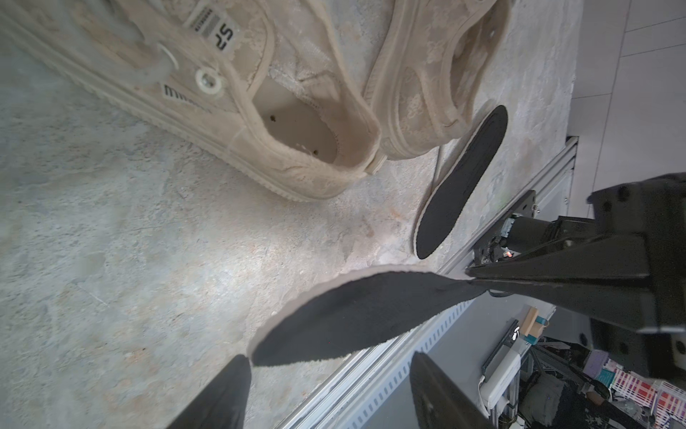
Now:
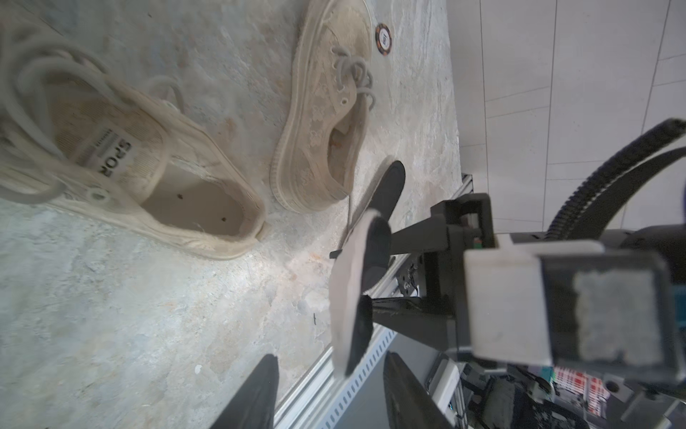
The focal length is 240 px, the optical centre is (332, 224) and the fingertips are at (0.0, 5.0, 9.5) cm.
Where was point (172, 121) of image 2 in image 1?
[281, 5]
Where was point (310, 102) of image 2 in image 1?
[429, 2]
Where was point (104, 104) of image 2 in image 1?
out of view
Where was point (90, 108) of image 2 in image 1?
out of view
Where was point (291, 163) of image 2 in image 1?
[394, 88]
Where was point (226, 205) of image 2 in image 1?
[320, 134]
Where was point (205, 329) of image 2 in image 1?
[283, 277]
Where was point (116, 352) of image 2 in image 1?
[202, 286]
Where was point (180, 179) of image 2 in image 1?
[273, 96]
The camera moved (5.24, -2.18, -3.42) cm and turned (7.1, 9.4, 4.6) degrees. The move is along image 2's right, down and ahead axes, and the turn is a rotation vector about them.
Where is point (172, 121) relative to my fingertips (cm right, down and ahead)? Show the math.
Match in image 1: (281, 5)
Lens distortion: small
With the camera's turn undone = (281, 5) rotated by (-7.1, -9.4, -4.6) degrees = (229, 51)
Disparity in y = 51 - 121 = -70 px
Pixels from centre = 51 - 224 = -173 px
Depth = (focal length * move down - pixels from centre * move ahead) / disparity = (240 * (-2.18) - (-173) * (-3.42)) / (-70) = (-523.2 - 591.66) / (-70) = -1114.86 / (-70) = 15.9 cm
Right of the camera ~ -10.6 cm
Down from the camera ~ -6.5 cm
From the fingertips = (right, down, depth) - fingertips = (-10.6, -6.5, 15.9) - (0.0, 5.0, 9.5) = (-10.6, -11.5, 6.4) cm
Between the fingers? no
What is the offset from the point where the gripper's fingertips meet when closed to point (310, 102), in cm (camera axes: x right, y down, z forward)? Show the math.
Match in image 1: (429, 2)
Lens distortion: small
With the camera's turn undone = (429, 2) rotated by (-7.1, -9.4, -4.6) degrees = (365, 55)
Disparity in x = 365 - 310 = 55 px
Pixels from centre = 365 - 332 = 33 px
Depth = (focal length * move right - pixels from centre * move ahead) / disparity = (240 * 5.24 - 33 * (-3.42)) / 55 = (1257.6 - (-112.86)) / 55 = 1370.46 / 55 = 24.9 cm
Right of the camera ~ -2.3 cm
Down from the camera ~ -11.9 cm
From the fingertips = (right, down, depth) - fingertips = (-2.3, -11.9, 24.9) - (0.0, 5.0, 9.5) = (-2.3, -16.9, 15.4) cm
Between the fingers? no
